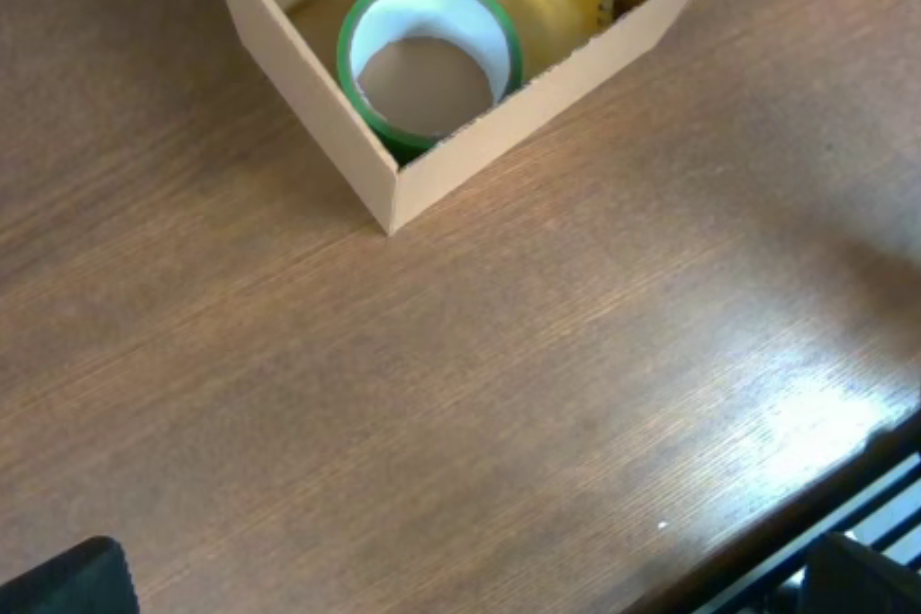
wrist-cam vertical offset from the gripper axis to the green tape roll: 6.6 centimeters up.
the green tape roll left/right from fingers: 2.4 centimeters to the left.
the green tape roll depth along approach from fingertips: 31.0 centimeters.
